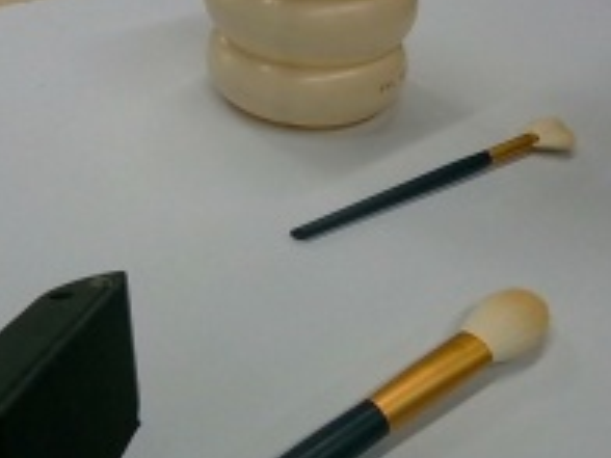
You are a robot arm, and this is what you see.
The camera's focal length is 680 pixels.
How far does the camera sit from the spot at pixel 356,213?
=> about 28.0 centimetres
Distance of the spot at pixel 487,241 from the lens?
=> about 27.6 centimetres
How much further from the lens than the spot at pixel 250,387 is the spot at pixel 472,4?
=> about 27.3 centimetres
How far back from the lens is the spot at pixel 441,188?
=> about 30.4 centimetres
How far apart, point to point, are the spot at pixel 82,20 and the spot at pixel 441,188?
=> about 24.9 centimetres
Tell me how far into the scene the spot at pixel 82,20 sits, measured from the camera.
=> about 41.6 centimetres
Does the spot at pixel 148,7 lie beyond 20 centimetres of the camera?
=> yes
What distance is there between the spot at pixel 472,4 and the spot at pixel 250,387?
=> about 37.0 centimetres
